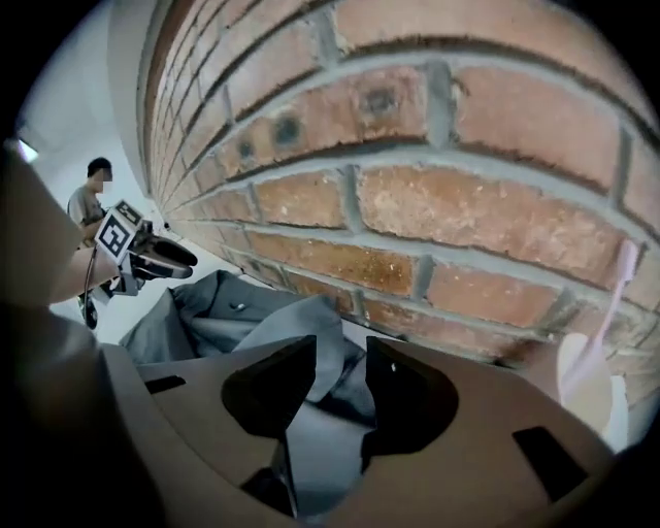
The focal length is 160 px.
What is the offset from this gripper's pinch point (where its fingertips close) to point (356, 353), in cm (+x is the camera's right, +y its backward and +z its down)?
(2.7, -4.9, 4.4)

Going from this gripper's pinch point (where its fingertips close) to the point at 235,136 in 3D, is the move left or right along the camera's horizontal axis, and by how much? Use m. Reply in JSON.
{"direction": "left", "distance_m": 0.098}

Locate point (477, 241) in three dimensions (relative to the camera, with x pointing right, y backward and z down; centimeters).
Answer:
(8.5, -7.5, -1.3)

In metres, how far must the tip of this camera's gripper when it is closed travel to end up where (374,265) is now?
0.068

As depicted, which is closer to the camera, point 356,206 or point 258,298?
point 356,206

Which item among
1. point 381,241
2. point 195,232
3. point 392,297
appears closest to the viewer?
point 381,241

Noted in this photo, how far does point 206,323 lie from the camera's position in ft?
0.615

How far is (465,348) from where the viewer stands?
0.409 ft

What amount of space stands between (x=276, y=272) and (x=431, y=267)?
0.213m

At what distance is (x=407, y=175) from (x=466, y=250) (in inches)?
2.31

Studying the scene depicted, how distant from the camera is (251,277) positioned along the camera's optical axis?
1.001 ft

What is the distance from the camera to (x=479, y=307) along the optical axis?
95 millimetres

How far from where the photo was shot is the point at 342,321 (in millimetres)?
198

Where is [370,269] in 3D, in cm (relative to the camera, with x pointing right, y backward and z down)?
(2.9, -13.3, 0.5)

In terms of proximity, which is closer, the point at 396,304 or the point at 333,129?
the point at 333,129

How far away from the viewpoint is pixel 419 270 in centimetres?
10.8

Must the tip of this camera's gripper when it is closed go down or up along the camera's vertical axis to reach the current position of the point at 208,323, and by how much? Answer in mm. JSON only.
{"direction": "down", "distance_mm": 37}

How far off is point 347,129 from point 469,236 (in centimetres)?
9.8

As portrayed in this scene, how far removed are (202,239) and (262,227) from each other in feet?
1.427

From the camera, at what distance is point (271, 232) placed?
180 mm

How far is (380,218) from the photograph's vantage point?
0.334 ft

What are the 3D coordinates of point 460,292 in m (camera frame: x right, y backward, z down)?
(0.093, -0.098, 0.021)

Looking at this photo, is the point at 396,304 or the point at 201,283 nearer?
the point at 396,304

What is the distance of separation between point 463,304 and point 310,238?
14.7 centimetres

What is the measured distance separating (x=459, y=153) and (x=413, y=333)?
16.7 centimetres

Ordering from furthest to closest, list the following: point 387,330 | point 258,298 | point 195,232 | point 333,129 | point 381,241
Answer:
point 195,232
point 258,298
point 387,330
point 381,241
point 333,129

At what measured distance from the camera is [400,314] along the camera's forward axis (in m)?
0.146
